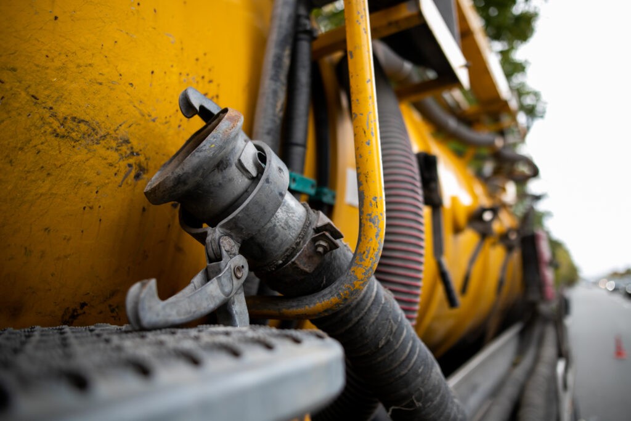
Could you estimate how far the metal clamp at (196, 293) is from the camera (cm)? About 63.2 cm.
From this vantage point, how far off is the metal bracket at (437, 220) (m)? About 1.332 m.
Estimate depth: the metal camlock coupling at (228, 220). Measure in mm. About 698 mm.
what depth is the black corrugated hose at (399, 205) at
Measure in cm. About 109.3 cm.
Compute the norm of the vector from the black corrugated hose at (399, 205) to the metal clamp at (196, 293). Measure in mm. About 565 mm.
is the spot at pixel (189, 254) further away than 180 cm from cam No.
